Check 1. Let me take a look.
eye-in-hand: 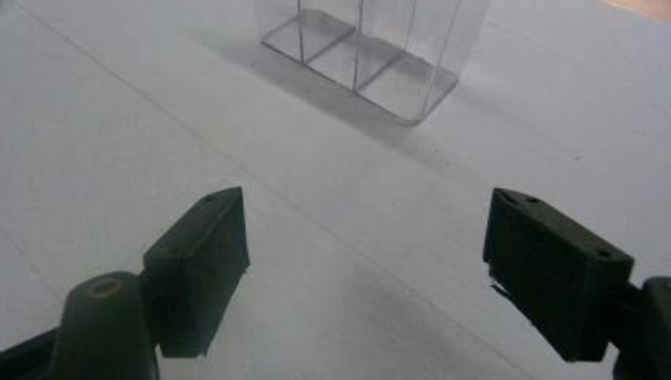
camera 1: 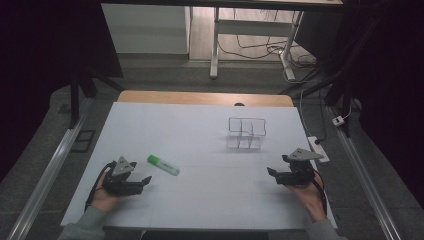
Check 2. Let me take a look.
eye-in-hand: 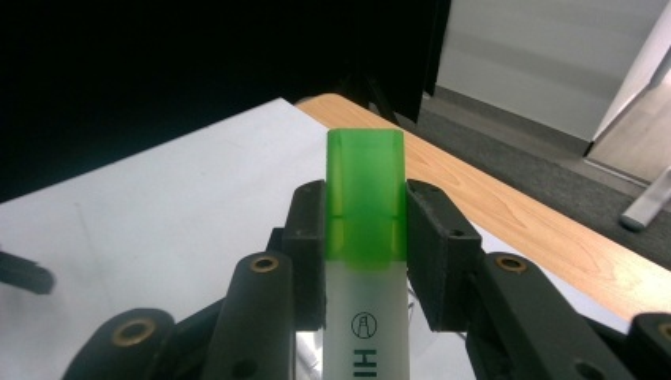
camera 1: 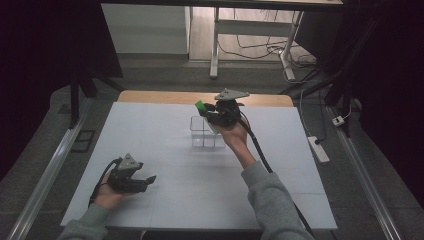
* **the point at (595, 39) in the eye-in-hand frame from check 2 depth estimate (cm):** 116.7
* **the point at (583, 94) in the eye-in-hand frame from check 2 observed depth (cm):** 127.6
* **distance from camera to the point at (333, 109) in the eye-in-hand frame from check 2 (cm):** 53.2
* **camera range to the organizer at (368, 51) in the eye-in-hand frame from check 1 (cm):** 22.8
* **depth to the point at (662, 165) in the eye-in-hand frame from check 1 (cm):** 18.7
